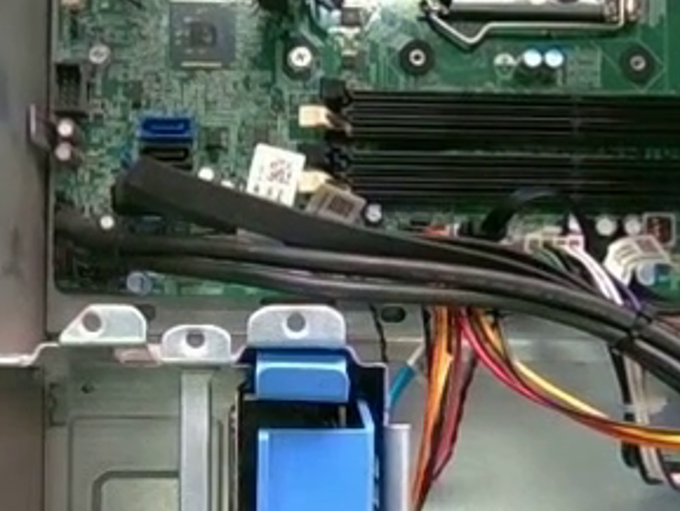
Query: Of the two, pixel (332, 229) and the disk at (311, 472), which one is farther back?
Result: Pixel (332, 229)
Query: Distance of pixel (318, 465) from the lens (centimetres)?
Result: 16.1 centimetres
Query: So how far away from us is pixel (518, 509) in this picture (centimetres)?
Result: 31.9 centimetres
Query: How far are the disk at (311, 472) and pixel (107, 439) from each other (centimetres)?
Result: 16.8 centimetres
Query: which is deeper pixel (641, 125) or pixel (323, 281)
Result: Pixel (641, 125)
